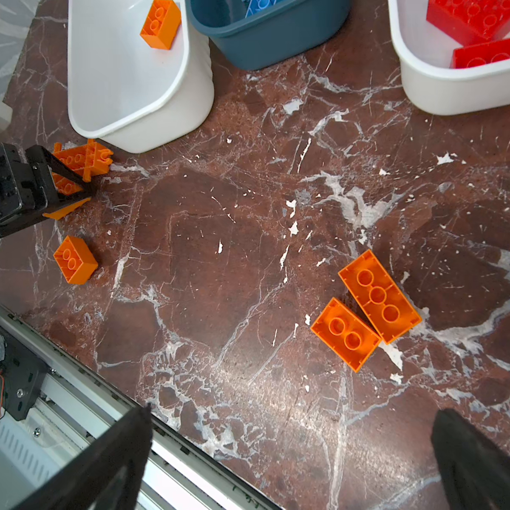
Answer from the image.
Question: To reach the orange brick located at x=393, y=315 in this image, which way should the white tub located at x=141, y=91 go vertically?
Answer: Down.

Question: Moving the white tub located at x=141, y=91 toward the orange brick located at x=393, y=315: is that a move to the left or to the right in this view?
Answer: Right.

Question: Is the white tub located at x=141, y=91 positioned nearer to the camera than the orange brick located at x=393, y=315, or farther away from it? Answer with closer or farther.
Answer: Farther.

